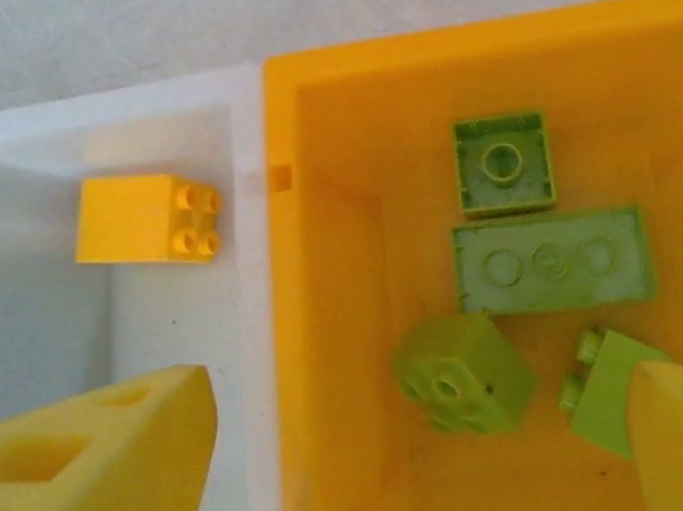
The gripper lines up with the orange-yellow bin seen at <283, 305> by moving to the left.
To place the orange-yellow bin seen at <283, 305> at the green lego seen at <462, 373>, the robot would have to move it horizontally to the right in the image.
